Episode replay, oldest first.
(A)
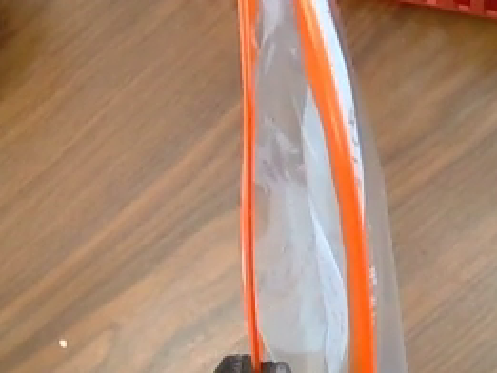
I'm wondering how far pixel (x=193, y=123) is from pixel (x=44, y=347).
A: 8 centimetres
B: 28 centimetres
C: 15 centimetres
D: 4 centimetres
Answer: C
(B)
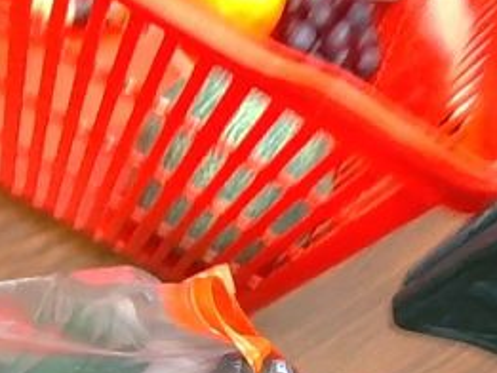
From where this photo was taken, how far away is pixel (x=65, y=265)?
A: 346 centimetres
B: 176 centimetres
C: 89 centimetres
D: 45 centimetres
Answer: D
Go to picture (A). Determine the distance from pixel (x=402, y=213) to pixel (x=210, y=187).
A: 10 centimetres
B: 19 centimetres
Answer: A
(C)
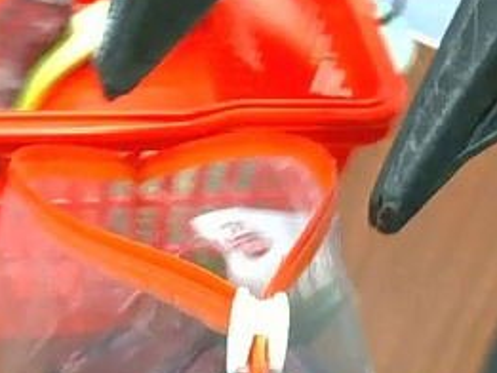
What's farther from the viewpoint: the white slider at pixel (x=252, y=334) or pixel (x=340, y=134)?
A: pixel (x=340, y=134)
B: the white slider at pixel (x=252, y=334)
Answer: A
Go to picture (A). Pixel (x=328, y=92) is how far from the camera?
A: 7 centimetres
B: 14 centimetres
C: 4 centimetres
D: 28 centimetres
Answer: B
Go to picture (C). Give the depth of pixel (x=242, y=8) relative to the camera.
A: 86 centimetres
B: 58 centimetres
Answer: B
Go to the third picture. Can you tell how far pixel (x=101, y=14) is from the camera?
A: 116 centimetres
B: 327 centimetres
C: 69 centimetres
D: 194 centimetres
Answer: C
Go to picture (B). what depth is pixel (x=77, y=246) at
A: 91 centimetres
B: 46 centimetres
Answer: B
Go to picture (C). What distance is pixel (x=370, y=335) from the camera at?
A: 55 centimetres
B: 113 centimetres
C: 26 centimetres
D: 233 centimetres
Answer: A
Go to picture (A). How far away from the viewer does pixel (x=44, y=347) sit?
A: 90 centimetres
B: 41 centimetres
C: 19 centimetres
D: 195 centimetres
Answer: B
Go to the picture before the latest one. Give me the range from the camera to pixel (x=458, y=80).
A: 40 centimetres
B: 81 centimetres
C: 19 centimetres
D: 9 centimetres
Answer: A
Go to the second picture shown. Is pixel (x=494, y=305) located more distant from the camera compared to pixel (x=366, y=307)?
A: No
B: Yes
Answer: A
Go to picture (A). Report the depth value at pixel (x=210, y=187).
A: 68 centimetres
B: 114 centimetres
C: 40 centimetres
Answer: C
